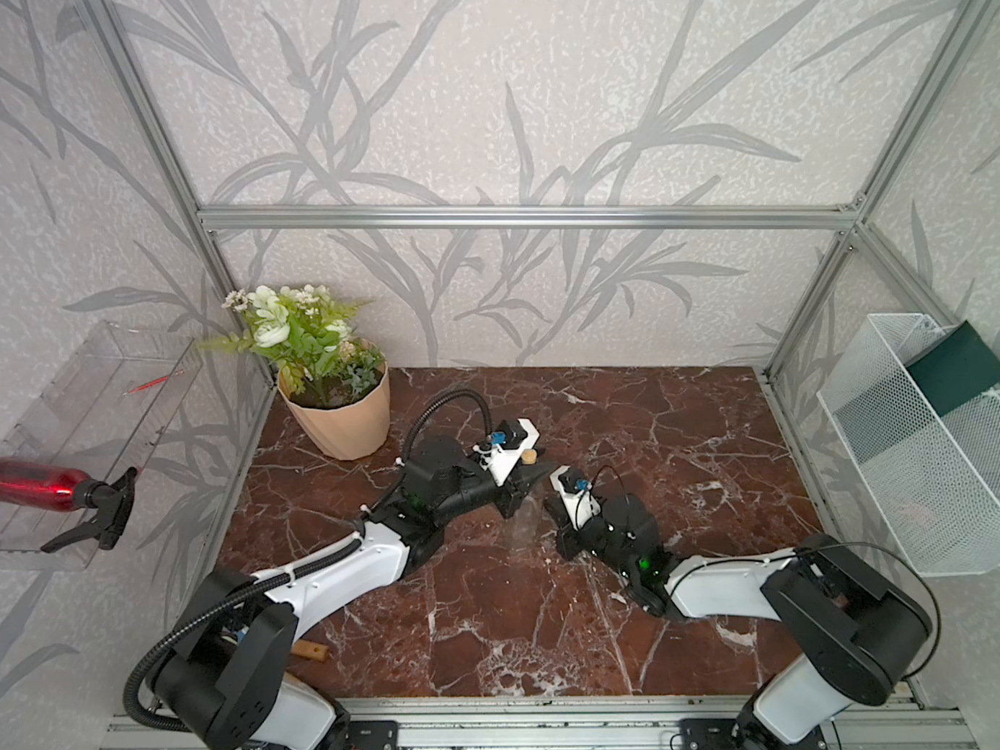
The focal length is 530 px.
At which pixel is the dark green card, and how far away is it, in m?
(959, 367), 0.744 m
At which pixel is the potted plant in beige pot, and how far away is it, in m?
(333, 381), 0.985 m
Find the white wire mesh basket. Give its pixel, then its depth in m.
(959, 495), 0.633 m
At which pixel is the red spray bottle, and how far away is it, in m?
(36, 484), 0.560 m
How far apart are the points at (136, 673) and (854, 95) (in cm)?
116.9
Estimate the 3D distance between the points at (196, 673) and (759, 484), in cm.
97.5
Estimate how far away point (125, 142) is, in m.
0.808
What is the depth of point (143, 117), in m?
0.810
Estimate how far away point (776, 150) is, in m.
0.892
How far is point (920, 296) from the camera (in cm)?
82.2
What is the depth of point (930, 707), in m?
0.832
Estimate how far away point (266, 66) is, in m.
0.796
